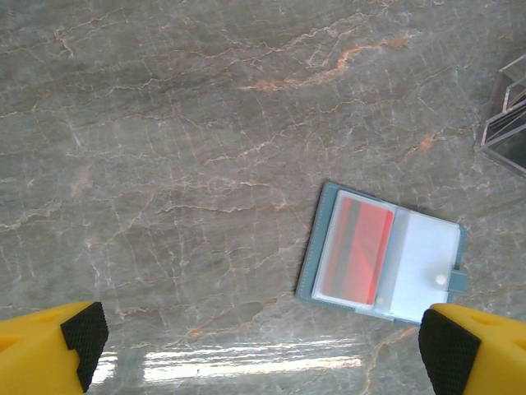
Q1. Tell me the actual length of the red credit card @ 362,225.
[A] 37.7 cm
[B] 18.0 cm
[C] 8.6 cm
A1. C

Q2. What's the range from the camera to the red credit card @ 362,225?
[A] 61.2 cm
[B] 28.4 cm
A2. B

